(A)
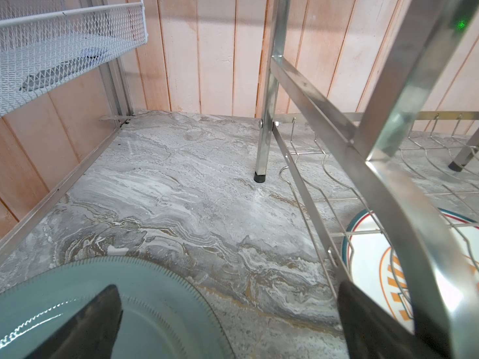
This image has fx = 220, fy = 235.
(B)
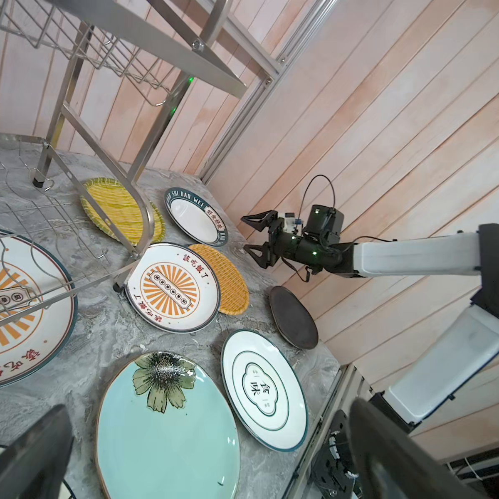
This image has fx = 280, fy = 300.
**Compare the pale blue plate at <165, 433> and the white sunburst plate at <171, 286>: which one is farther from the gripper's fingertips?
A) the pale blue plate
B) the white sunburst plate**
B

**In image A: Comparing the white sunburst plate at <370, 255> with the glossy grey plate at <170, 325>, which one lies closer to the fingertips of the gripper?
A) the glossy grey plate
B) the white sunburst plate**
A

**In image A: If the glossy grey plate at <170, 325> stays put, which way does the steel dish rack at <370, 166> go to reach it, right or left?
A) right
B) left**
B

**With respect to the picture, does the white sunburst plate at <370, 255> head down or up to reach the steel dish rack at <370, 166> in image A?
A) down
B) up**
B

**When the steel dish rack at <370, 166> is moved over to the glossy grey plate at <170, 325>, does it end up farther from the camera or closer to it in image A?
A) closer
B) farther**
B

